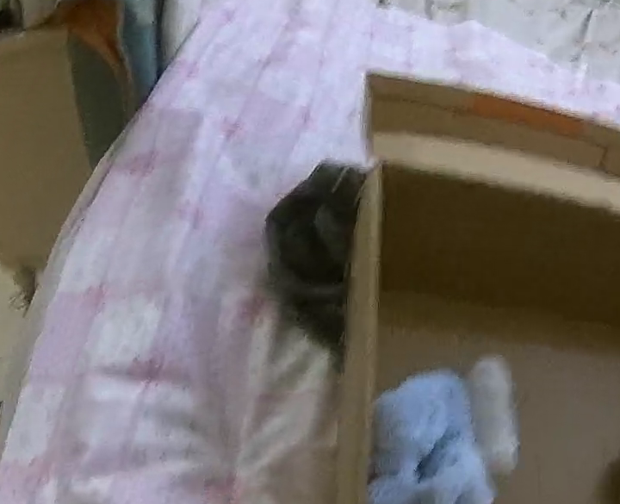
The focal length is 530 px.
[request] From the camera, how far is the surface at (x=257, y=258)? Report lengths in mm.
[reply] 388 mm
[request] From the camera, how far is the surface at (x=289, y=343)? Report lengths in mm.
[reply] 335 mm
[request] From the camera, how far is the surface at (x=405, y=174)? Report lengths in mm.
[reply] 257 mm
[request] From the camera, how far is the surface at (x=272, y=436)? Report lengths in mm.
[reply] 284 mm
